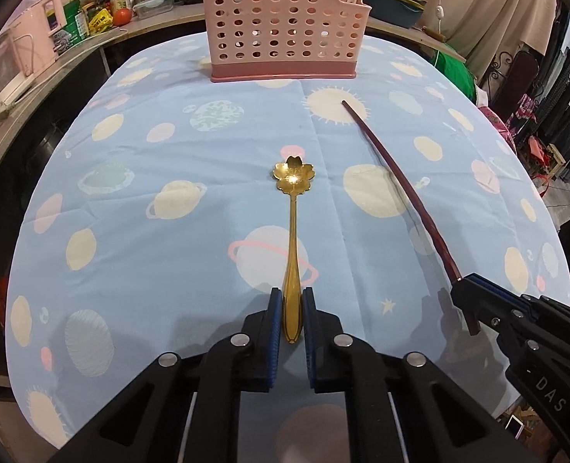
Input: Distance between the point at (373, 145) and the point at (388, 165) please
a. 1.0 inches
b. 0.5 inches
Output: a.
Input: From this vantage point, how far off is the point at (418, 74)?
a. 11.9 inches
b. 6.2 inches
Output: a.
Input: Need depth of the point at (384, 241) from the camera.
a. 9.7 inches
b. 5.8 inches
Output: b.
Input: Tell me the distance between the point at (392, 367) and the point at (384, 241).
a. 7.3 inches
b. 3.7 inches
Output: b.
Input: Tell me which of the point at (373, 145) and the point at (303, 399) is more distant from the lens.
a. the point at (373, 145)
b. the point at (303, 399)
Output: a.
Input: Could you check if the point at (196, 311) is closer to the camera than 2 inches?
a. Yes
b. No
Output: b.
